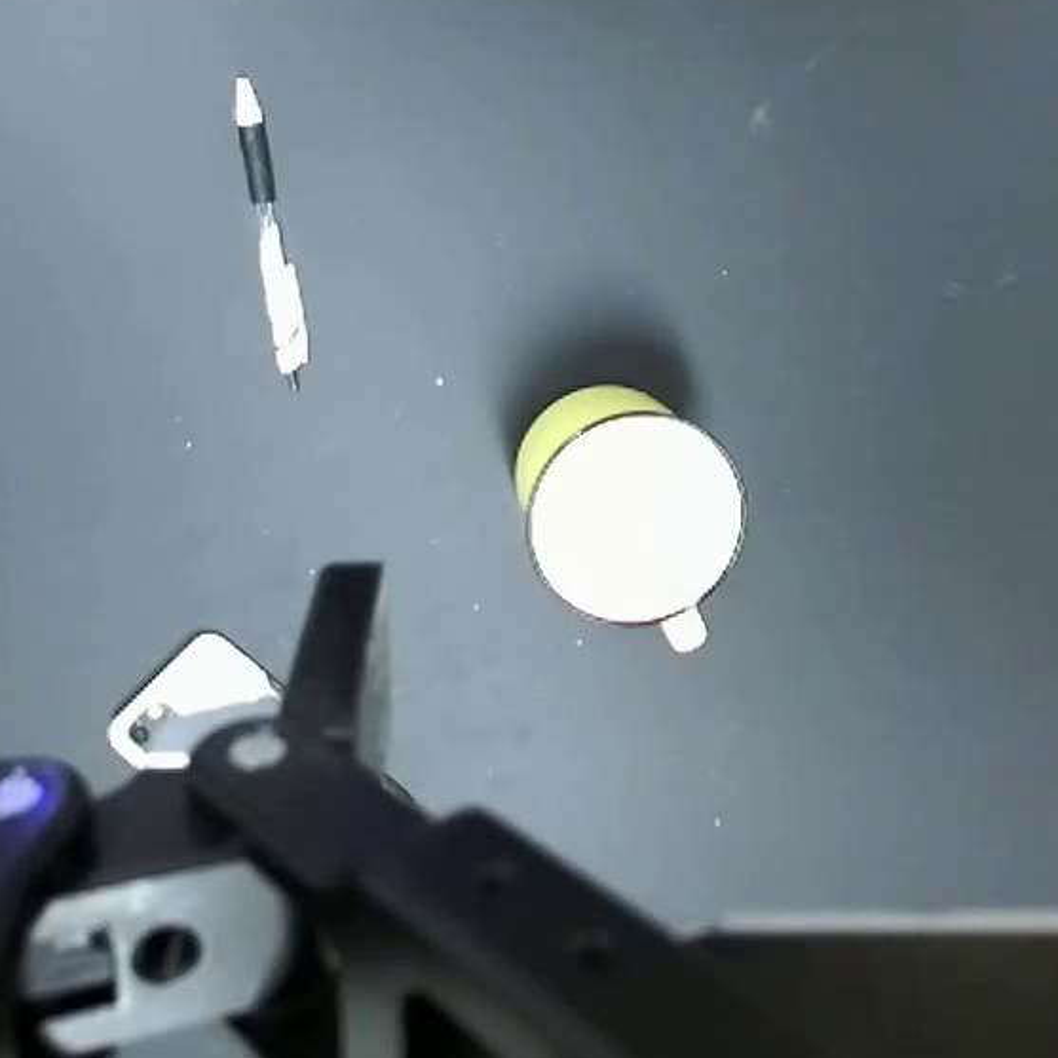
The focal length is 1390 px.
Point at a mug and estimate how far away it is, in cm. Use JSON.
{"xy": [633, 517], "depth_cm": 59.1}
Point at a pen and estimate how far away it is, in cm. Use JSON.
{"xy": [270, 240], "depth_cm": 63.0}
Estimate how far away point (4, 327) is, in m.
0.627
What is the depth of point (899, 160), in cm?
65.7
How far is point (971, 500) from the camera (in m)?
0.708
